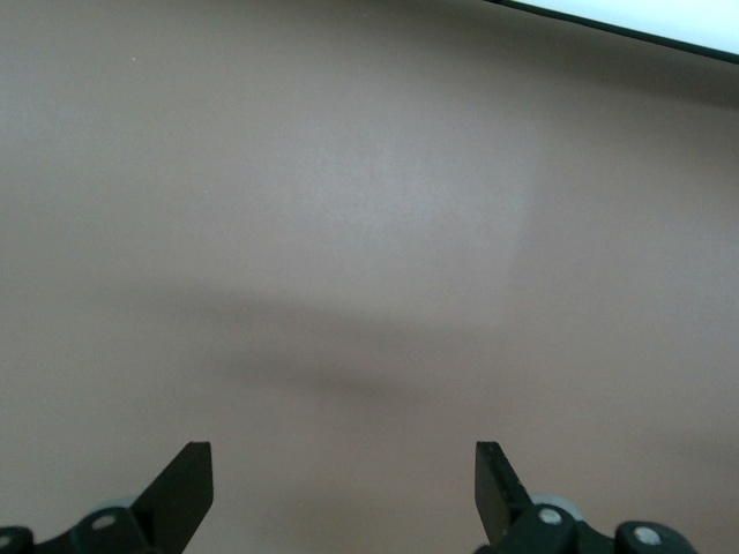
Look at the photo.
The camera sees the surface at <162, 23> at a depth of 510mm.
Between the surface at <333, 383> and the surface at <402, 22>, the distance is 442mm.
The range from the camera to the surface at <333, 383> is 558mm.
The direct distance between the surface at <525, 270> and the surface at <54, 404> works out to 603mm.
